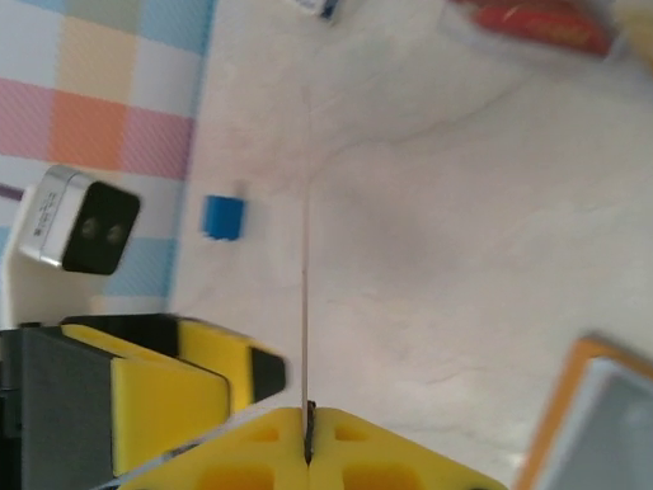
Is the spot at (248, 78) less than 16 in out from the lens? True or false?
False

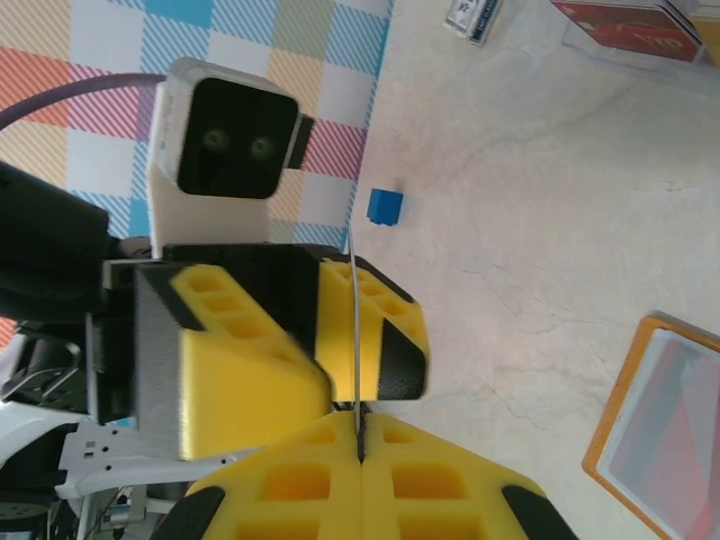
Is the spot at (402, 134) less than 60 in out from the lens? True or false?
True

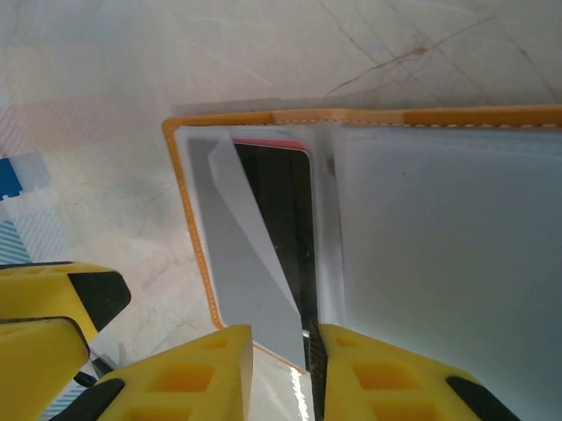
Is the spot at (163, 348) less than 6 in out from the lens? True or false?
False

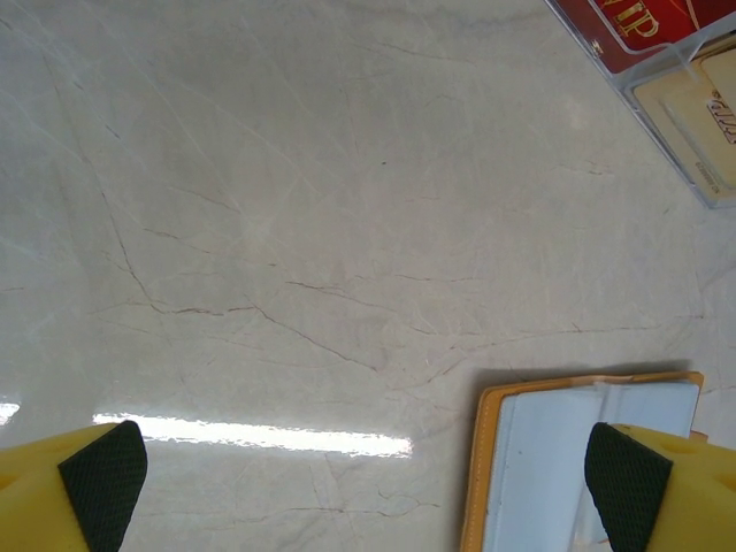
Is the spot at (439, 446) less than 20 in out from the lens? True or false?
True

